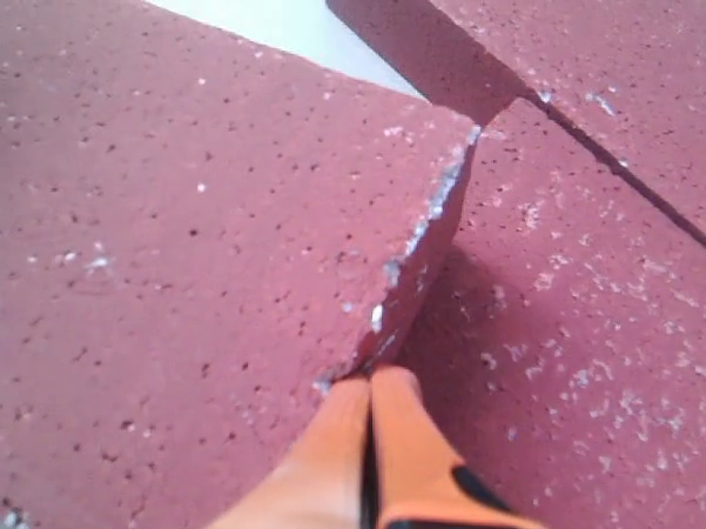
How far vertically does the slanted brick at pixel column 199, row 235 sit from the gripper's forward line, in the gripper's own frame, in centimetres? In the gripper frame, the vertical correction needed to align with the slanted brick at pixel column 199, row 235 is 3.1 cm up.
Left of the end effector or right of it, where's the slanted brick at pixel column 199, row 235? With the gripper as reference, the slanted brick at pixel column 199, row 235 sits to the left.
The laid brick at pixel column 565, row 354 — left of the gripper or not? No
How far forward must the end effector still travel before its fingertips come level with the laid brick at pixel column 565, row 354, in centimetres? The axial distance from the jaws to the laid brick at pixel column 565, row 354 is 5.7 cm.
